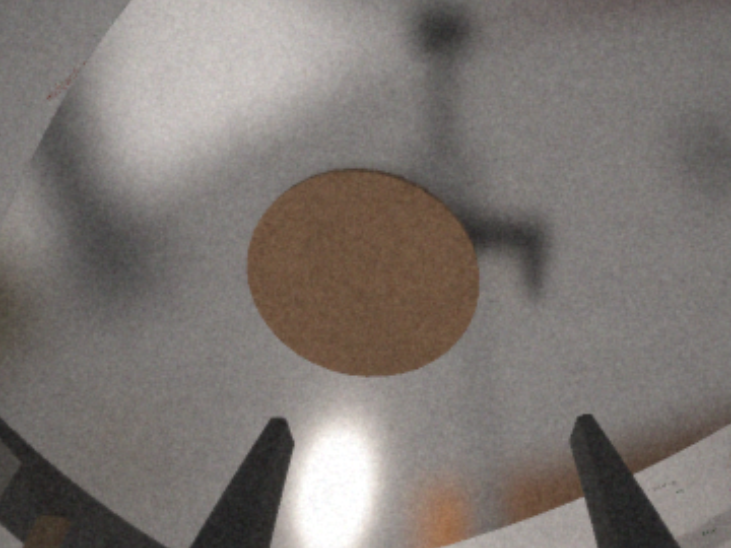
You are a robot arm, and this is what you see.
Operator: Given the spot at pixel x=106, y=364 and the coaster at x=364, y=272, return the one closer to the camera.
Robot: The coaster at x=364, y=272.
Operator: Who's farther from the camera here, the spot at pixel x=167, y=258 or the spot at pixel x=551, y=76?
Robot: The spot at pixel x=167, y=258.
Operator: At what distance from the camera does the spot at pixel x=110, y=293 appear in cm? A rough figure will do. Spell it out.
Robot: Nineteen centimetres.
Operator: distance camera the spot at pixel x=177, y=441
[cm] A rough figure will do. Spell it out.
Robot: Twenty-four centimetres.
Operator: Compute the depth of the spot at pixel x=403, y=258 in camera coordinates. [cm] A rough figure will do. Spell it out.
Robot: Sixteen centimetres.
Operator: What's the distance to the spot at pixel x=45, y=216 from the camera position in cm? A rough figure will do. Spell it out.
Robot: Seventeen centimetres.
